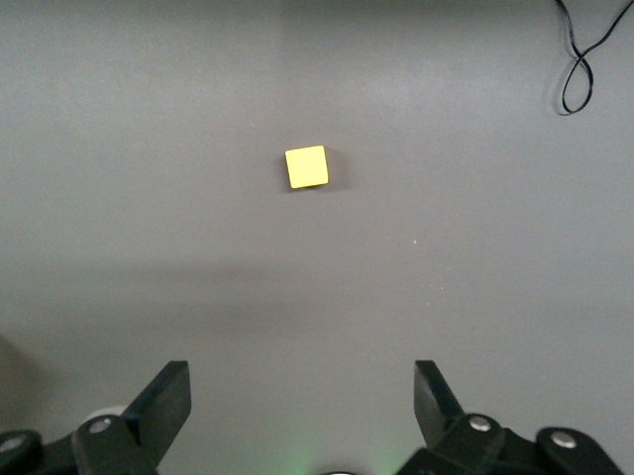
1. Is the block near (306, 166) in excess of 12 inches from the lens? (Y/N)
Y
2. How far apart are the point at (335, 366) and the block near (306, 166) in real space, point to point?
It comes to 13.1 inches.
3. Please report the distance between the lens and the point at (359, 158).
Roughly 21.8 inches.
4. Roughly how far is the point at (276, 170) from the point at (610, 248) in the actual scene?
I'd say 20.3 inches.
